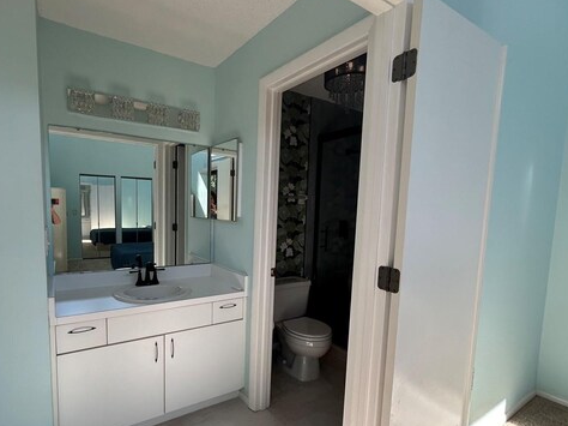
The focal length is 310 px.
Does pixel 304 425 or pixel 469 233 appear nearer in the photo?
pixel 469 233

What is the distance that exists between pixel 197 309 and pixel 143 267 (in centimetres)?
61

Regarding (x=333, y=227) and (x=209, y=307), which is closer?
(x=209, y=307)

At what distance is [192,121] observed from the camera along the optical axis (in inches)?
92.8

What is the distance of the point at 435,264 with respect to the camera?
1272 millimetres

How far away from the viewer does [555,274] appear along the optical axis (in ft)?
7.75

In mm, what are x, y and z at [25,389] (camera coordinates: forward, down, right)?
(1284, 814, -1195)

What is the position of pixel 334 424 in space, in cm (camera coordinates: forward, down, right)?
(194, 136, 32)

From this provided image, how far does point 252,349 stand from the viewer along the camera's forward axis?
201cm

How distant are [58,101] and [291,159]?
6.28 feet

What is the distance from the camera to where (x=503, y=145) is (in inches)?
69.3

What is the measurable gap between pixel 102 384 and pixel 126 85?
1.84 m

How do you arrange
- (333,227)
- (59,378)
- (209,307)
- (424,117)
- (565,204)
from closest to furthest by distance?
1. (424,117)
2. (59,378)
3. (209,307)
4. (565,204)
5. (333,227)

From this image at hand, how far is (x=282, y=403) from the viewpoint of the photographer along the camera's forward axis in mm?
2103

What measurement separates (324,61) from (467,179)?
33.6 inches

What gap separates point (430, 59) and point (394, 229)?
23.9 inches

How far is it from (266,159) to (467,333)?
1380mm

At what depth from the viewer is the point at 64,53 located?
186 centimetres

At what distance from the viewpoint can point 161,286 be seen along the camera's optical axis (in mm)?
2099

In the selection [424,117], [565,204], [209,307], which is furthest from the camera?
[565,204]

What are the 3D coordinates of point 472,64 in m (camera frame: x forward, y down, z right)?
(1.36, -0.57, 0.73)

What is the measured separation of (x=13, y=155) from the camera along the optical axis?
1248mm

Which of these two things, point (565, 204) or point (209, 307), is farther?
point (565, 204)
